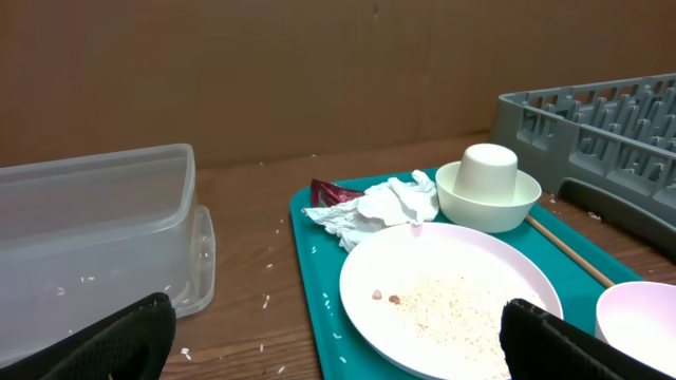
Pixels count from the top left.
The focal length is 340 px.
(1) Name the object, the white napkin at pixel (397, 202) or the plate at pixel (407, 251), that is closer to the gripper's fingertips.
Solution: The plate
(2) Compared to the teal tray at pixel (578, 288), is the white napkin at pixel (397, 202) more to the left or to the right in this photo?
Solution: Left
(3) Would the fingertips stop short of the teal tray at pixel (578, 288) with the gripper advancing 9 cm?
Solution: Yep
